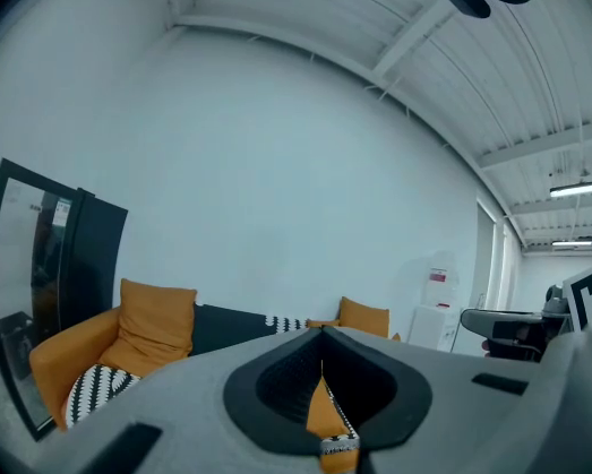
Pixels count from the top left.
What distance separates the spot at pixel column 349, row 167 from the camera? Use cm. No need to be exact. Approximately 111 centimeters.
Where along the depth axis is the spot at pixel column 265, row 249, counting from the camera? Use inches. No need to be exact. Approximately 37 inches.
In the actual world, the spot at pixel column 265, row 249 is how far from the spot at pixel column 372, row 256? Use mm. Approximately 722 millimeters.
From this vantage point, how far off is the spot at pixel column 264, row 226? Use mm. Approximately 947 millimeters.
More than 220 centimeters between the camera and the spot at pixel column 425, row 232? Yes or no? No.
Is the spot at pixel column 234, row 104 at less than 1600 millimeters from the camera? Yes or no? Yes.
